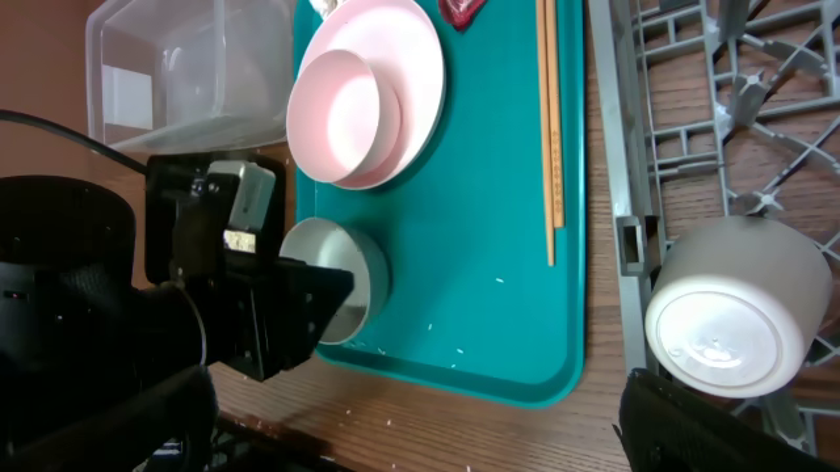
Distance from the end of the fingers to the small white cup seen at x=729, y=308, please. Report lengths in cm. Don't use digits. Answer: Fifteen centimetres.
